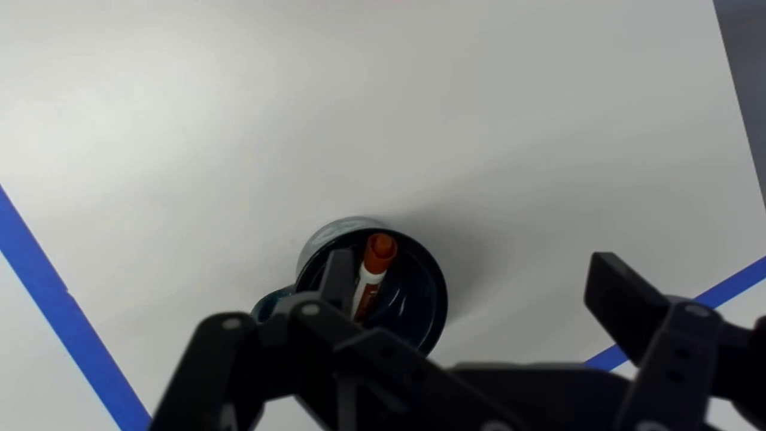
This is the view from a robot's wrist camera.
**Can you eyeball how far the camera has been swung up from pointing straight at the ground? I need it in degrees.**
14

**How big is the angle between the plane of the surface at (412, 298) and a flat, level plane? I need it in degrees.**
75

